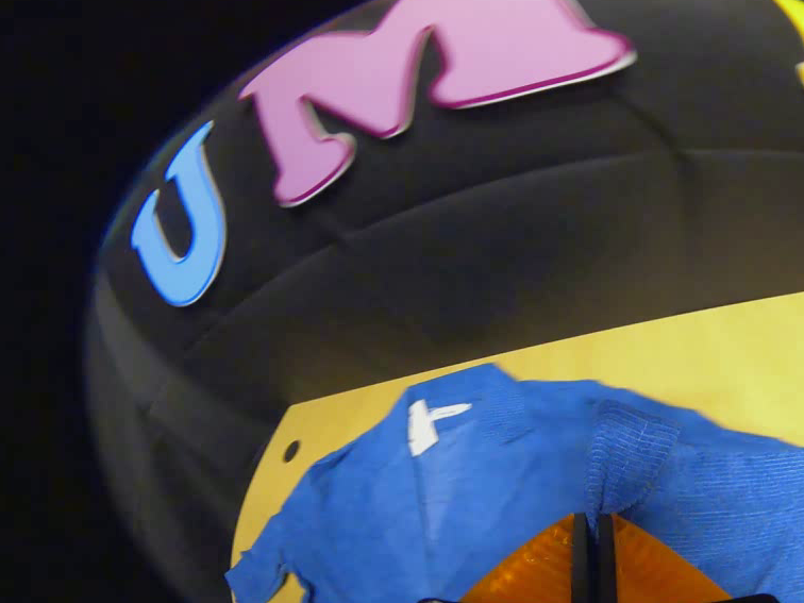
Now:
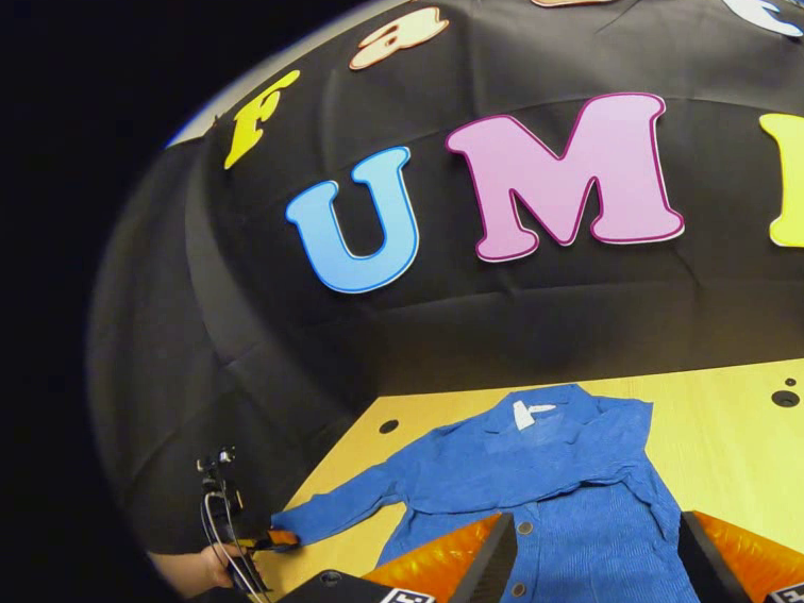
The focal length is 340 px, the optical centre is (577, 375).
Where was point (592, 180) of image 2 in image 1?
[426, 31]
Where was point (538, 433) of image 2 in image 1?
[441, 460]
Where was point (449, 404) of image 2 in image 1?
[350, 410]
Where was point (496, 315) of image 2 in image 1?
[344, 277]
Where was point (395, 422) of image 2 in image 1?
[297, 444]
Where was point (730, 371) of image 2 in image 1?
[753, 307]
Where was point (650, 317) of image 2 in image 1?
[597, 226]
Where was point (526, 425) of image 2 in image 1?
[426, 447]
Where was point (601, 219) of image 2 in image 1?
[451, 75]
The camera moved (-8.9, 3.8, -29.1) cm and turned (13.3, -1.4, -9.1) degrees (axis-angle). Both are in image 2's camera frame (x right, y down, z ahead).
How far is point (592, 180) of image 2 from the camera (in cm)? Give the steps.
Same point in image 1: (426, 31)
Lens distortion: too large to triangulate
Depth by eye ≈ 45.6 cm
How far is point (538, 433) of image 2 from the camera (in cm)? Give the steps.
Same point in image 1: (441, 460)
Lens distortion: too large to triangulate
Depth by eye ≈ 58.7 cm
